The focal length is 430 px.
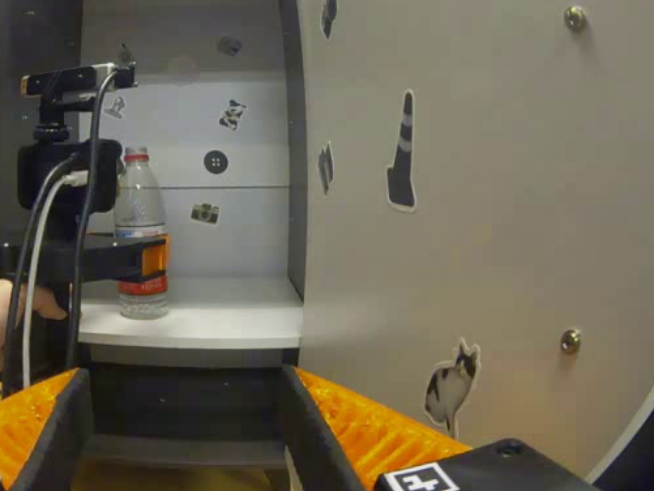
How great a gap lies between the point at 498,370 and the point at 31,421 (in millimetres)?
151

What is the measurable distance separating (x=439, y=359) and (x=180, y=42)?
63.9cm

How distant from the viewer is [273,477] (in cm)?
52.7

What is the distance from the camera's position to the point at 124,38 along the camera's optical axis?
53.6 centimetres

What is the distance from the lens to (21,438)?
0.082 metres

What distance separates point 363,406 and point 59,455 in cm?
9.4

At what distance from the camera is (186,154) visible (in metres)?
0.611

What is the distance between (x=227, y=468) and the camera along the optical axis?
46.4 cm

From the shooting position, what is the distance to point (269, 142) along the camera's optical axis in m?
0.643

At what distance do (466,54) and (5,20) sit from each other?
1.522ft

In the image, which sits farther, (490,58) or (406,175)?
(406,175)

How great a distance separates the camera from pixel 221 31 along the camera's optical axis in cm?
58.2

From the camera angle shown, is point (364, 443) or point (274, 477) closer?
point (364, 443)

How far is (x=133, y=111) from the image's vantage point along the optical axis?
57.2cm

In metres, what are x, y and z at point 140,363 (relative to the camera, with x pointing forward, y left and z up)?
(0.637, 0.301, -0.238)

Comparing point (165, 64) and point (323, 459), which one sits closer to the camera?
point (323, 459)

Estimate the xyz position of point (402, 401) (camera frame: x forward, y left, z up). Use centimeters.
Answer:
(20.3, -4.5, -9.0)

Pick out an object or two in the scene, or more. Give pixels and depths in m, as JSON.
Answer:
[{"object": "shelf", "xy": [205, 324], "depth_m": 0.444}, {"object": "cabinet door", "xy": [492, 154], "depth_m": 0.140}, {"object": "bottle", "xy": [141, 223], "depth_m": 0.528}]
